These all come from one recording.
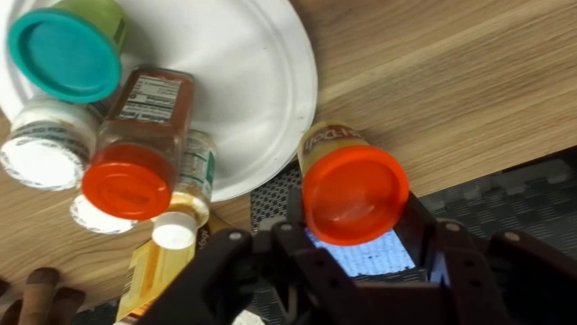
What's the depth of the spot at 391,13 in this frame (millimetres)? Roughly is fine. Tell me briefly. The camera depth at the spot at 391,13 is 227 mm.
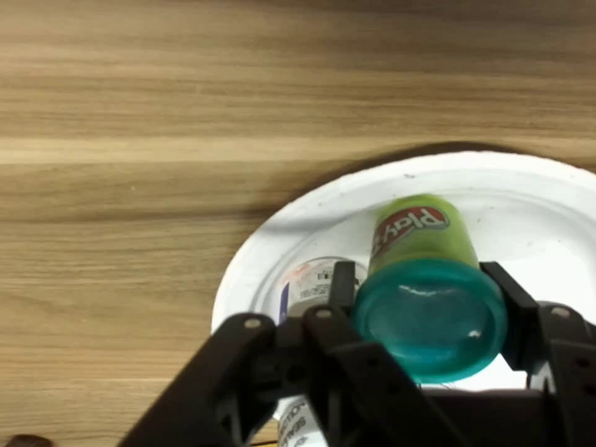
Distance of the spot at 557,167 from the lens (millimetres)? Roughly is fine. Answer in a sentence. The image puts the spot at 557,167 at a depth of 164 mm.
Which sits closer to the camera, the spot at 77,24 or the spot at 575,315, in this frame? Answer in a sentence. Between the spot at 77,24 and the spot at 575,315, the lens is nearest to the spot at 575,315.
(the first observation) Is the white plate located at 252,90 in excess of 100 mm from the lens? Yep
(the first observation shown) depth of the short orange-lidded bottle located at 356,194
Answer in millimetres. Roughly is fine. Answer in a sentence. The range from the camera to the short orange-lidded bottle located at 356,194 is 152 mm.
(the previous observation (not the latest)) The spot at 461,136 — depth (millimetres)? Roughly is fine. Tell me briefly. The camera depth at the spot at 461,136 is 309 mm.
